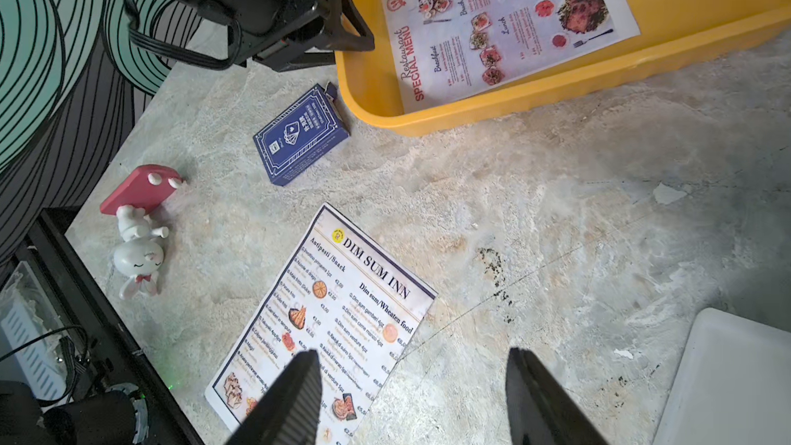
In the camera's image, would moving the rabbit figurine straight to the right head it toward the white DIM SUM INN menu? yes
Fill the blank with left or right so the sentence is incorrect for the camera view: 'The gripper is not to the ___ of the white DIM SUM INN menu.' right
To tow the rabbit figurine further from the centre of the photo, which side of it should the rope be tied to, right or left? left
